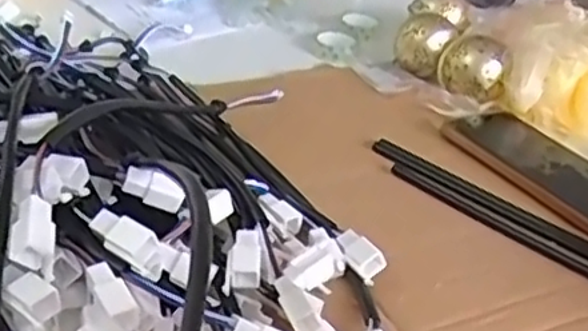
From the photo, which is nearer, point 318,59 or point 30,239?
point 30,239

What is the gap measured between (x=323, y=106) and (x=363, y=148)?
0.181 ft

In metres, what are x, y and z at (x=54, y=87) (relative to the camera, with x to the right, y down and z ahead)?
(-0.163, -0.053, 0.528)

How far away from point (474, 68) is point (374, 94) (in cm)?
8.6

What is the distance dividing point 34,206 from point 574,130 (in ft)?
1.483

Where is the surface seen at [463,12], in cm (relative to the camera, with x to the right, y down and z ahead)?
(16.5, -14.9, 76.4)

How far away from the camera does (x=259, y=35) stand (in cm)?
77.0

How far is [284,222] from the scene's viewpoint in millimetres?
466

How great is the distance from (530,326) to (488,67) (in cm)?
27.6

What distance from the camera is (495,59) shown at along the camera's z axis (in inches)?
25.28

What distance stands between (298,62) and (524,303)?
0.360 m

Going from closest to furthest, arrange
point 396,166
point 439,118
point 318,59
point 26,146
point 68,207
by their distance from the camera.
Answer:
point 68,207 → point 26,146 → point 396,166 → point 439,118 → point 318,59

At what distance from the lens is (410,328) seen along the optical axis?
1.362ft

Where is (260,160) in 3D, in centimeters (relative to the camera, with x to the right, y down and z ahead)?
(-2.3, -0.3, 52.9)

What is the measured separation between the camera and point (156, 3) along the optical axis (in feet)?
2.542

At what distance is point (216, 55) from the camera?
748 mm

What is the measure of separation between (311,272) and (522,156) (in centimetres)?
30.6

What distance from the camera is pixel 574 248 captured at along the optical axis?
48.2 cm

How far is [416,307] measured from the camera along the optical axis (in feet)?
1.405

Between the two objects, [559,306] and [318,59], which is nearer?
[559,306]

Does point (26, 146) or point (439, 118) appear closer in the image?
point (26, 146)

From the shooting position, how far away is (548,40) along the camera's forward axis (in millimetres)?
640

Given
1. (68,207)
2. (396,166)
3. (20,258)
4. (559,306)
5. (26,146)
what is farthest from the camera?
(396,166)
